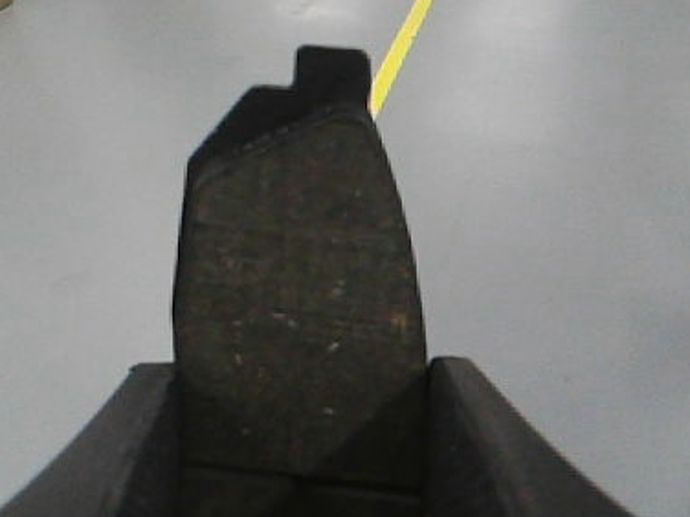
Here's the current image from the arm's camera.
Please compute the straight-line distance between the spot at <250, 63> and the spot at <349, 197>. [metres] A rough figure will do.
2.6 m
From the camera, how far is the spot at <450, 321> in metres? A rough figure will do.
1.7 m
Please report the distance between the lens and the spot at <250, 63>. [metres] A rough figure will do.
2.6 m
Check if the spot at <239, 239> is closer to camera than the spot at <667, 72>. True or false?
True
